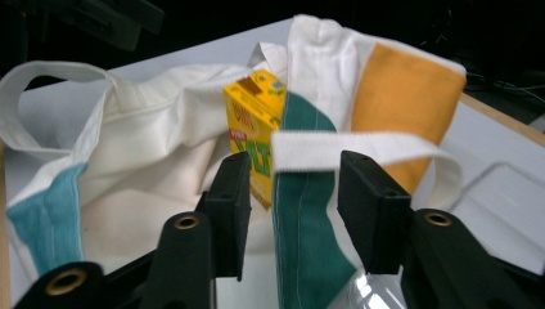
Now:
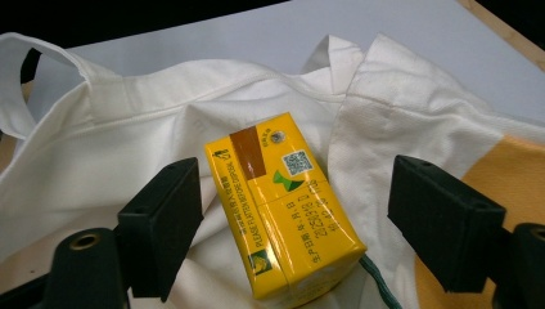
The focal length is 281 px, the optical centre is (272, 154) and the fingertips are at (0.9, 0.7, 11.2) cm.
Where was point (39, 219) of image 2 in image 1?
[89, 183]
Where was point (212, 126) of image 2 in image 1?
[202, 103]
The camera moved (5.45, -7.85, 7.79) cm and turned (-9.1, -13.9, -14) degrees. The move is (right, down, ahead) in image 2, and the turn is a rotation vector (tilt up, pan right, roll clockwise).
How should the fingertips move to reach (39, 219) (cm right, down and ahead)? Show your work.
In image 1: (89, 183)
Lens distortion: small
Corrected for the turn = (89, 183) rotated by (9.1, 13.9, 14) degrees = (177, 105)
Shift in x = 177 − 39 = 138 px
Pixels from centre = 177 − 272 = -95 px
Depth = (focal length × move right − pixels from centre × move ahead) ÷ shift = (281 × 5.45 − (-95) × 7.79) ÷ 138 = (1531.45 − (-740.05)) ÷ 138 = 2271.5 ÷ 138 = 16.5 cm
Right of the camera ≈ -13.9 cm
Down from the camera ≈ 3.9 cm
Offset = (right, down, depth) − fingertips = (-13.9, 3.9, 16.5) − (0.9, 0.7, 11.2) = (-14.8, 3.2, 5.3) cm
Would the fingertips close on that exact spot? no
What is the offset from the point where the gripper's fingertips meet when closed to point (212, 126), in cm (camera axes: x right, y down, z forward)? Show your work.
In image 1: (202, 103)
Lens distortion: small
Corrected for the turn = (202, 103) rotated by (9.1, 13.9, 14) degrees = (290, 50)
Shift in x = 290 − 212 = 78 px
Pixels from centre = 290 − 272 = 18 px
Depth = (focal length × move right − pixels from centre × move ahead) ÷ shift = (281 × 5.45 − 18 × 7.79) ÷ 78 = (1531.45 − 140.22) ÷ 78 = 1391.23 ÷ 78 = 17.8 cm
Right of the camera = (x − centre x) × depth ÷ focal length = (212 − 272) × 17.8 ÷ 281 = -3.8 cm
Down from the camera = (y − centre y) × depth ÷ focal length = (126 − 154) × 17.8 ÷ 281 = -1.8 cm
Offset = (right, down, depth) − fingertips = (-3.8, -1.8, 17.8) − (0.9, 0.7, 11.2) = (-4.7, -2.5, 6.6) cm
Would the fingertips close on that exact spot? no
